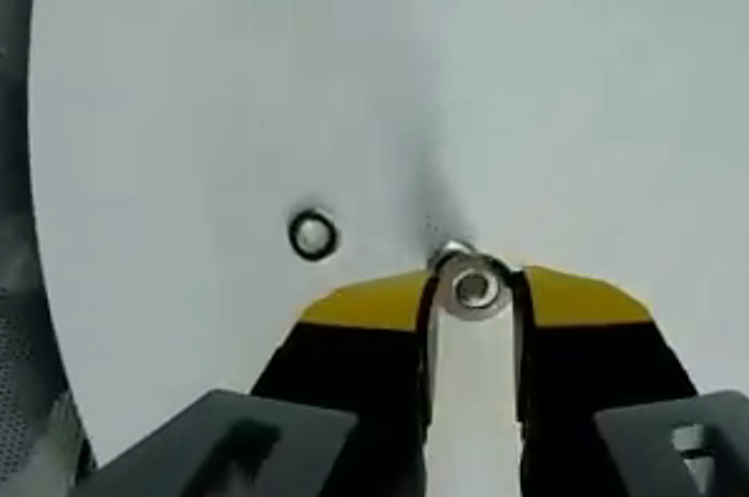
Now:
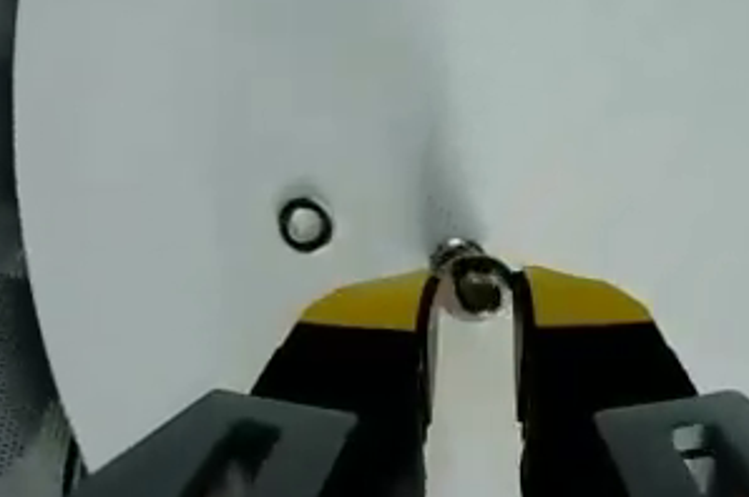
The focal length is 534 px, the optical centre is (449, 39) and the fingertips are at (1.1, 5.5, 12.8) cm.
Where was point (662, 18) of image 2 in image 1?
[646, 37]
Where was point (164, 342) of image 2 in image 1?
[175, 348]
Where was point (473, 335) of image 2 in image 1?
[473, 335]
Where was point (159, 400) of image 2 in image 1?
[169, 404]
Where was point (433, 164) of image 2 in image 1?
[430, 176]
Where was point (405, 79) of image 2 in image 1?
[403, 97]
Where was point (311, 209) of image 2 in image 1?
[318, 221]
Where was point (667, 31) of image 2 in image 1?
[651, 49]
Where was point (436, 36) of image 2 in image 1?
[431, 57]
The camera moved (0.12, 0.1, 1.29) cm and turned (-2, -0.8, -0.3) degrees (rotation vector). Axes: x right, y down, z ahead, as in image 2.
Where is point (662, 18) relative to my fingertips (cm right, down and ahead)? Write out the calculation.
In image 1: (646, 37)
Lens distortion: small
Without the rotation = (646, 37) rotated by (2, 0.8, 0.3) degrees = (655, 19)
Disparity in x = 655 − 662 = -7 px, too small to triangulate
Depth ≈ 20.1 cm
Right of the camera ≈ 8.5 cm
Down from the camera ≈ -0.8 cm
Offset = (right, down, depth) − fingertips = (8.5, -0.8, 20.1) − (1.1, 5.5, 12.8) = (7.4, -6.3, 7.3) cm
Would closing now pinch that exact spot? no
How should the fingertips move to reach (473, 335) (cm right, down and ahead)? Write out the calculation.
In image 1: (473, 335)
Lens distortion: too large to triangulate
Depth ≈ 15.9 cm
Right of the camera ≈ 0.8 cm
Down from the camera ≈ 9.9 cm
Offset = (right, down, depth) − fingertips = (0.8, 9.9, 15.9) − (1.1, 5.5, 12.8) = (-0.3, 4.4, 3.1) cm
Would closing now pinch that exact spot? no
